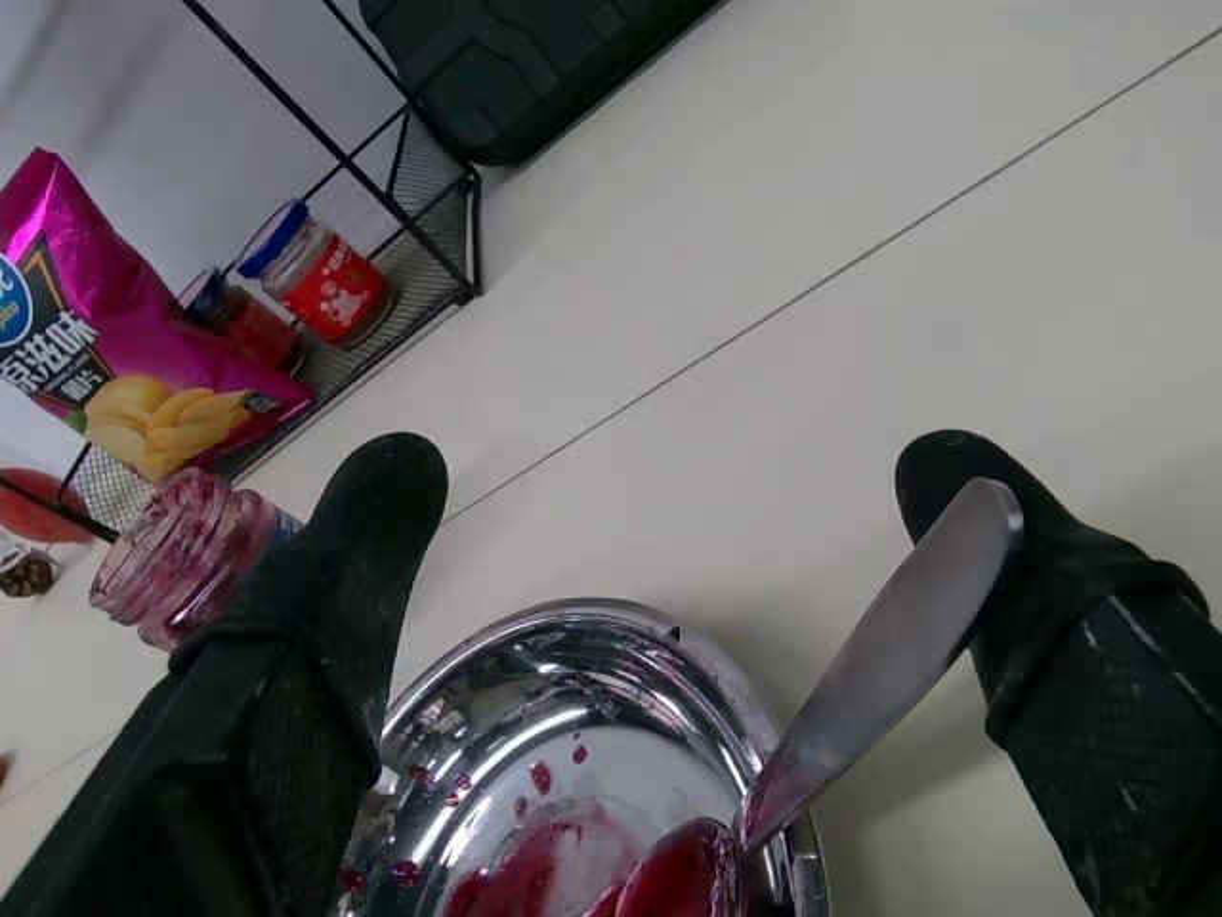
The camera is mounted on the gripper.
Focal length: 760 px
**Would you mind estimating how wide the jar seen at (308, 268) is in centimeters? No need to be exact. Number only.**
6

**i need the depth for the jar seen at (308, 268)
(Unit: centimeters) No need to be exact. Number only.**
46

